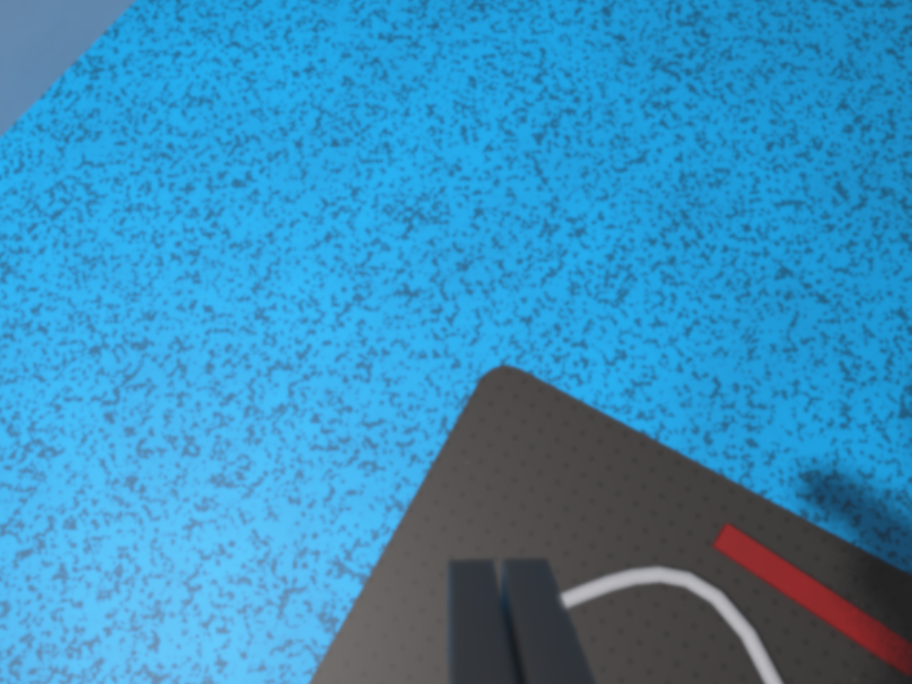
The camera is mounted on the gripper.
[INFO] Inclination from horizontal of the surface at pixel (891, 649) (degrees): 1
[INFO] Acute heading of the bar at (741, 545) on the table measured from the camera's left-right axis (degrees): 34
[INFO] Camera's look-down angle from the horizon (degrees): 73
